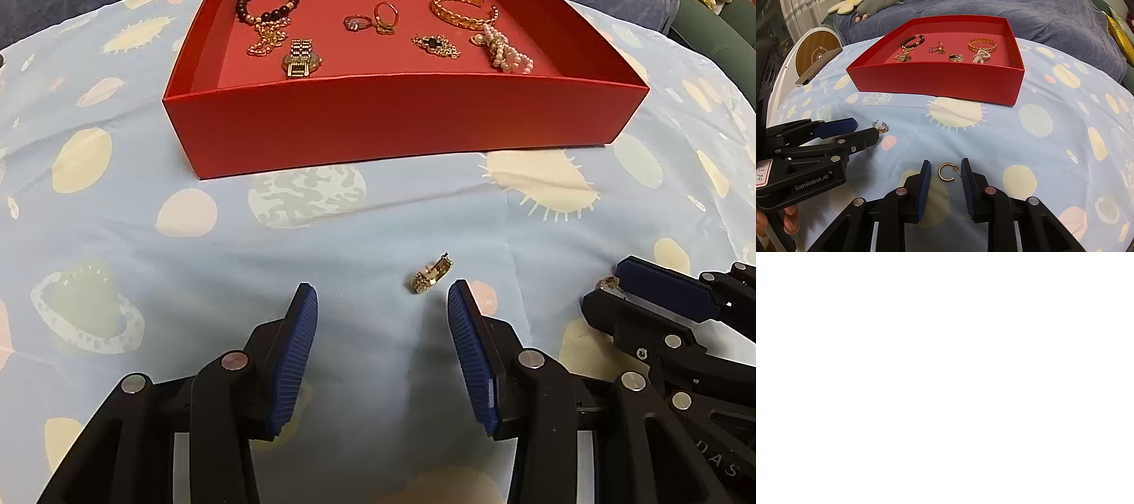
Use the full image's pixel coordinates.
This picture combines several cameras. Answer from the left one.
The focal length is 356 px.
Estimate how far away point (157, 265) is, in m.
0.12
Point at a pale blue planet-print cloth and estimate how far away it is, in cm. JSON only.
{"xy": [95, 221], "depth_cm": 12.7}
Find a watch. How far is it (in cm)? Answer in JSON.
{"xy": [301, 60], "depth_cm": 18.5}
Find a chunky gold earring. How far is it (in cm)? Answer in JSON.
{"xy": [430, 274], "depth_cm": 13.4}
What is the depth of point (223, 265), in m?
0.13
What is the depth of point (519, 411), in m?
0.07
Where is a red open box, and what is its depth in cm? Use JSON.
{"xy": [405, 123], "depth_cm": 14.8}
